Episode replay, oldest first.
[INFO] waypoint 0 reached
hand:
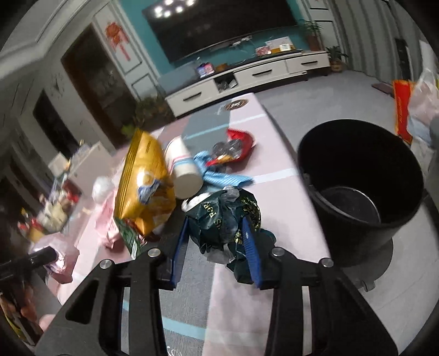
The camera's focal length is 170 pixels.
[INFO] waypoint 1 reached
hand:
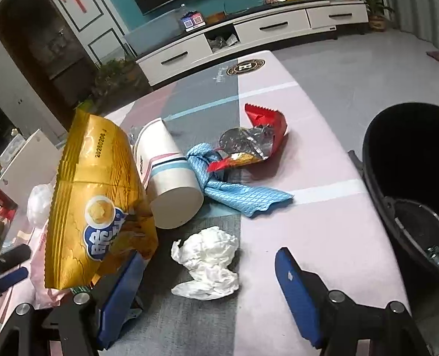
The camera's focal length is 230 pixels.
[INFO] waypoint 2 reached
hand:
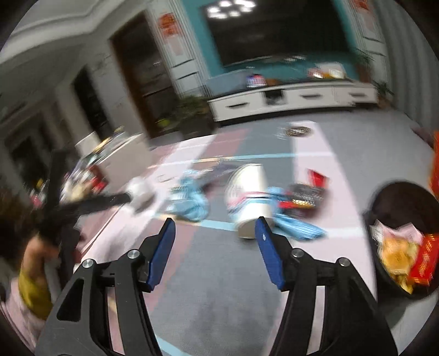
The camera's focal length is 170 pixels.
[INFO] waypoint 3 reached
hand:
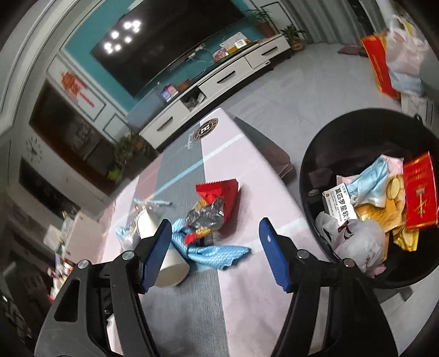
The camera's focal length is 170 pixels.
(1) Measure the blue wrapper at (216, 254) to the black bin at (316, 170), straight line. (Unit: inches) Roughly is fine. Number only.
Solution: 6
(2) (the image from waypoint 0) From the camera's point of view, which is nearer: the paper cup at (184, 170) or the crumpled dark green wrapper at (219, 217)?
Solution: crumpled dark green wrapper
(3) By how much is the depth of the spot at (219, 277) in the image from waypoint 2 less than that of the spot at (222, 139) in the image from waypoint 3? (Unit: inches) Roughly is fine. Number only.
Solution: 6
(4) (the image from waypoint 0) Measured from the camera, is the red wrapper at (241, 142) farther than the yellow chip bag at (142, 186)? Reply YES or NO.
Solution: YES
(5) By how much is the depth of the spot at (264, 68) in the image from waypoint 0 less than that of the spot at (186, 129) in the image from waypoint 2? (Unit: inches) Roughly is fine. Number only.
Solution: 15
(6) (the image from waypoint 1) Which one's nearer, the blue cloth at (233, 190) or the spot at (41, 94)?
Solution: blue cloth at (233, 190)
